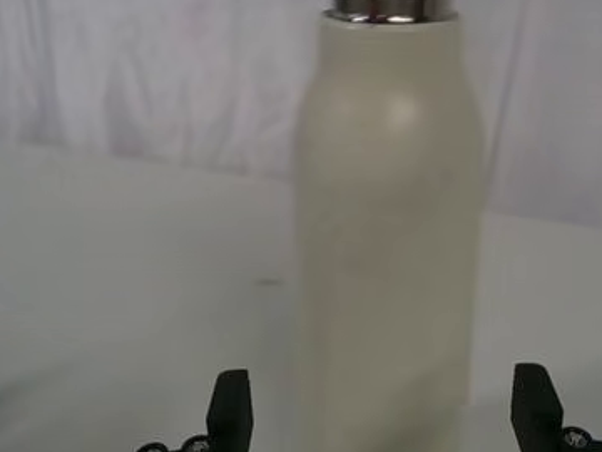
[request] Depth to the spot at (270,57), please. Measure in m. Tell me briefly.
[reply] Around 0.632 m.
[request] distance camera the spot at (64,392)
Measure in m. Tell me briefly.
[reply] Approximately 0.374 m.
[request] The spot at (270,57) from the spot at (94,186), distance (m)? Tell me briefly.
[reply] Looks like 0.207 m.
